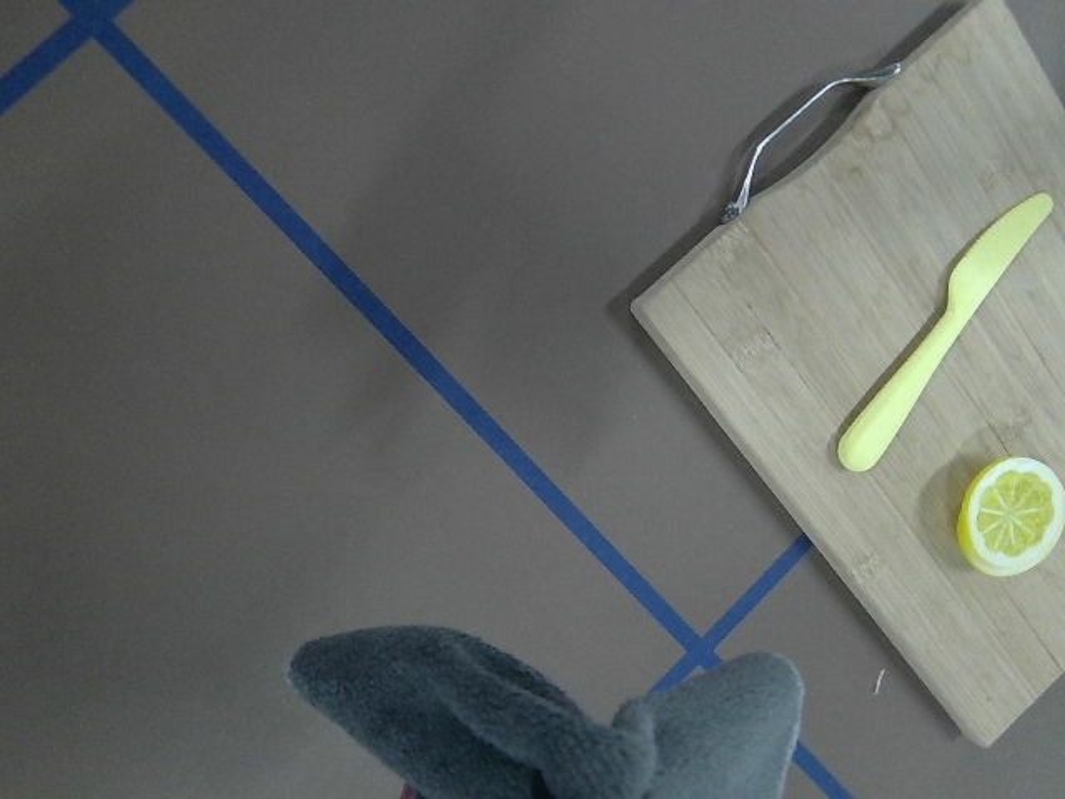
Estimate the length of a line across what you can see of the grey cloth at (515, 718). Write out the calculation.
True size: about 9.4 cm
Endpoints: (310, 703), (795, 740)
Size in the image = sqrt((795 - 310)^2 + (740 - 703)^2) = 486 px
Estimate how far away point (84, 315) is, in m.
0.32
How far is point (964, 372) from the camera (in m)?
0.40
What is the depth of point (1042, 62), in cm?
39.9
